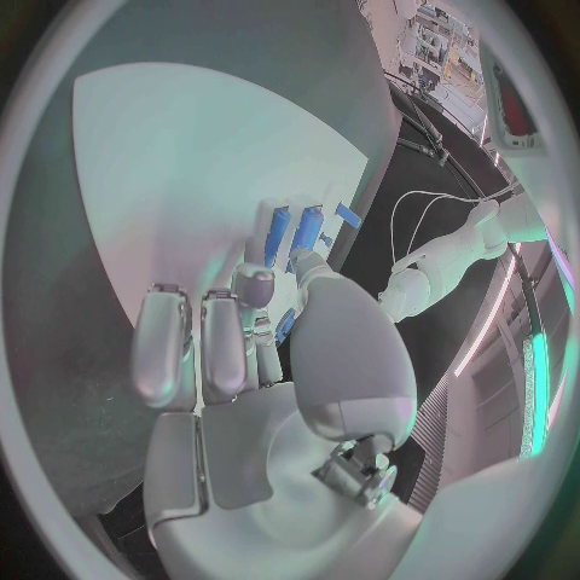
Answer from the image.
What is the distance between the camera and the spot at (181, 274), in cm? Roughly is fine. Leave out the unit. 10
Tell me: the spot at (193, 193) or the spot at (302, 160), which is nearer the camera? spot at (193, 193)
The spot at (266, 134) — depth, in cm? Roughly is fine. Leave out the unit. 9
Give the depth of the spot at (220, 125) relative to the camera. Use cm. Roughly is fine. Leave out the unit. 7
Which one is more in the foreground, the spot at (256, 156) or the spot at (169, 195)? spot at (169, 195)
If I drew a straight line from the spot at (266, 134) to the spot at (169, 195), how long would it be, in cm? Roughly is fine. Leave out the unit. 7
